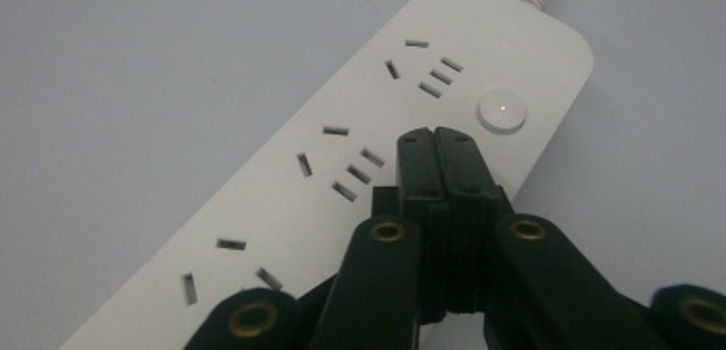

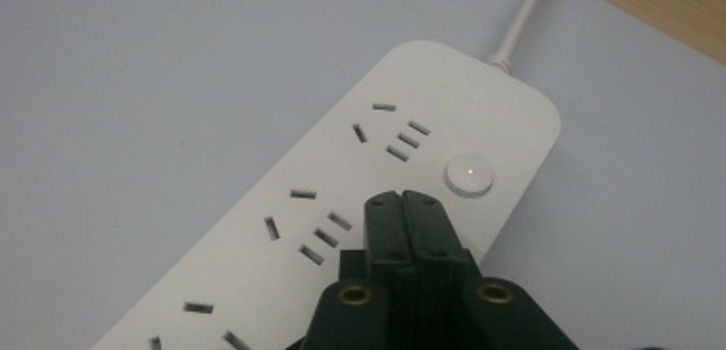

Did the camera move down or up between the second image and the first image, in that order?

down

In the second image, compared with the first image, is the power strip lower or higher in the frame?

lower

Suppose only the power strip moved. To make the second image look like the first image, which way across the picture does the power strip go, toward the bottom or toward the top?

toward the top

